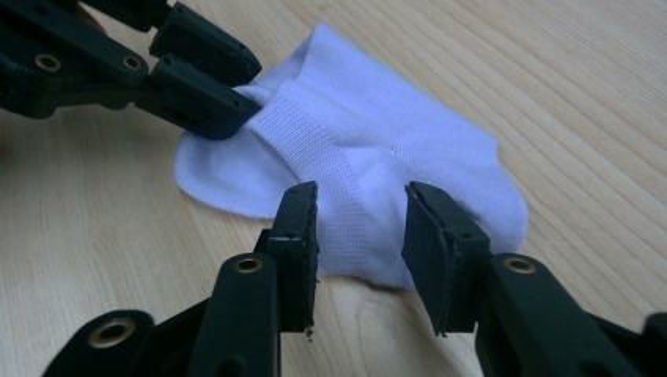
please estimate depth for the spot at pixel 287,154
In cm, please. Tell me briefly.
Approximately 10.3 cm.

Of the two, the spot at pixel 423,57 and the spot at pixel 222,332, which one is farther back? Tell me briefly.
The spot at pixel 423,57, I'd say.

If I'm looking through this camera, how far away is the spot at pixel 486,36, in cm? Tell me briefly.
Approximately 17.0 cm.

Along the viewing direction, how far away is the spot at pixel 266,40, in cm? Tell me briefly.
18.2 cm, roughly.

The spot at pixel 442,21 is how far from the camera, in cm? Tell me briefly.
Estimated at 17.8 cm.

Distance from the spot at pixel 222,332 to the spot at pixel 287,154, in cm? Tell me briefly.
Around 6.0 cm.

